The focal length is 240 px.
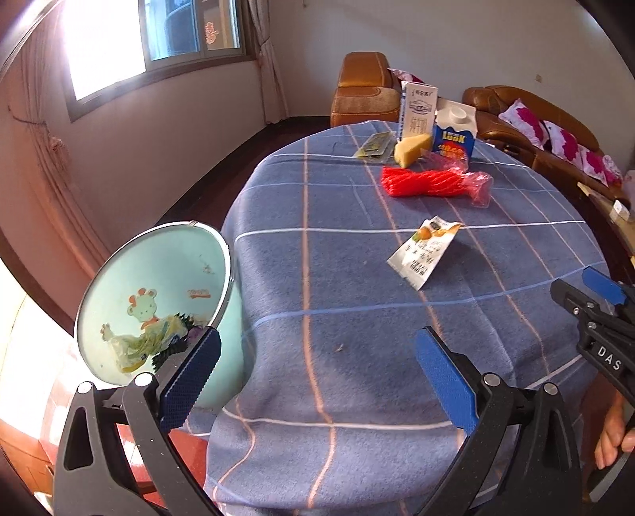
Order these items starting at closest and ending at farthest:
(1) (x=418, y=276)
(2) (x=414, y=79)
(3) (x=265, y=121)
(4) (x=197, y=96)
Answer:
1. (1) (x=418, y=276)
2. (2) (x=414, y=79)
3. (4) (x=197, y=96)
4. (3) (x=265, y=121)

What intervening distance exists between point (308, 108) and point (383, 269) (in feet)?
8.731

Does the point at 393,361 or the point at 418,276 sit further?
the point at 418,276

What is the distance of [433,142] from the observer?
0.339 meters

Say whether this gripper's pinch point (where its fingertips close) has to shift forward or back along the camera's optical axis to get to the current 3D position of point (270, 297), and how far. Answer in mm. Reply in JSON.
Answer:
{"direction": "forward", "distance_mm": 51}

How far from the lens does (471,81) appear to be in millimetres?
1627

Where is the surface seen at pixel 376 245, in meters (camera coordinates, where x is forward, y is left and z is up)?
(0.223, -0.055, 0.014)

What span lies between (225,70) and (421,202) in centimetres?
197.4

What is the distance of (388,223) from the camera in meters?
0.248

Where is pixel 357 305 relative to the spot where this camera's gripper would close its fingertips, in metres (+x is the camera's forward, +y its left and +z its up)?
(0.041, -0.029, 0.003)

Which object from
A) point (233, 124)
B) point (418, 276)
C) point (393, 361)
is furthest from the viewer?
point (233, 124)

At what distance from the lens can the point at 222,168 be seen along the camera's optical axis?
5.522ft

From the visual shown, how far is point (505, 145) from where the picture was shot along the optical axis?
4.110 ft

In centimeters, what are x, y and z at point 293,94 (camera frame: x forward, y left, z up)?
(216.0, 25.4, 176.0)

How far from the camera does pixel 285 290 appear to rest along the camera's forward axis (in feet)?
0.602

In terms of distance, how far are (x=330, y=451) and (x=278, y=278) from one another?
14.1 cm

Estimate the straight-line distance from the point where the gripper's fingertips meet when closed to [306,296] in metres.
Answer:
0.049

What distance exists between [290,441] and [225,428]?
0.304ft

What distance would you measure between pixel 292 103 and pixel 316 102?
26.7 cm

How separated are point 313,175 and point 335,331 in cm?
22.7

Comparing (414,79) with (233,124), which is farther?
(233,124)

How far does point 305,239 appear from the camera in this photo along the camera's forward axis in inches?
8.82

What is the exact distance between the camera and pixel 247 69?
162.2 cm

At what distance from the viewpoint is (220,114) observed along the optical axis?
1500 millimetres

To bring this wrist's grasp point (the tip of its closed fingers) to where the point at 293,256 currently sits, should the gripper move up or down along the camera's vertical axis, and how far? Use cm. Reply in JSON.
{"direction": "up", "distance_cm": 3.9}

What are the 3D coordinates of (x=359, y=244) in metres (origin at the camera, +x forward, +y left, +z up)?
(0.222, -0.038, 0.015)

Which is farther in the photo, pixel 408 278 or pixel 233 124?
pixel 233 124
